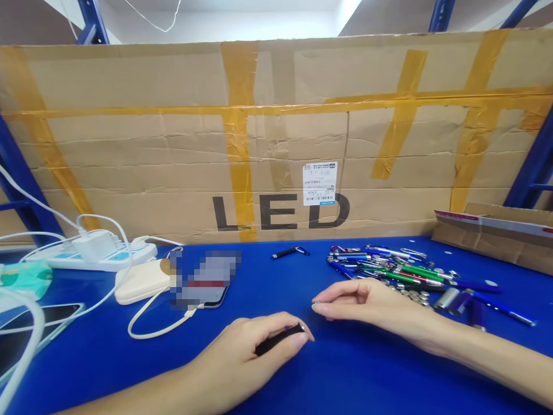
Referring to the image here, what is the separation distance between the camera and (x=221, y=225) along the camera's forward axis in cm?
45.4

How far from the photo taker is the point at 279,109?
0.363 metres

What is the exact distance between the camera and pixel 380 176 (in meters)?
0.432

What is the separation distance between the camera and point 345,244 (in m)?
0.450

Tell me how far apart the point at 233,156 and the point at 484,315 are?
0.496 metres

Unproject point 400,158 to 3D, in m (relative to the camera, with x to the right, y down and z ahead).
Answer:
(0.271, -0.142, 0.418)

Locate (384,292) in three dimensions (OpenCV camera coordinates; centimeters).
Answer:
(11.7, 12.4, 20.7)

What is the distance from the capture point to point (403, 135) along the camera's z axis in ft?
1.292

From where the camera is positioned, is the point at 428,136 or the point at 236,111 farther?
the point at 428,136

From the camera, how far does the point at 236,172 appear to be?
1.309 ft

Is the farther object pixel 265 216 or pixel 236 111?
pixel 265 216

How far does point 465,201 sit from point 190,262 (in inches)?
27.26

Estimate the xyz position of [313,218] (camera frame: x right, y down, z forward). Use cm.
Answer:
(9.3, 3.8, 46.7)

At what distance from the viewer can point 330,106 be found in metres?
0.367

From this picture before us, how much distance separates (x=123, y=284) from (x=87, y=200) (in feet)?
0.984

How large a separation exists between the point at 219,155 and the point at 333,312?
1.272ft

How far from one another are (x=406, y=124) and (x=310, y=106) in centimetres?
20.0

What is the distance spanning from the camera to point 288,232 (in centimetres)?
47.6

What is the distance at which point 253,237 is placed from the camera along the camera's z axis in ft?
1.547

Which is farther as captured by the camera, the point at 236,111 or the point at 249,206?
the point at 249,206

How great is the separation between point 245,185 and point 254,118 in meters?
0.179
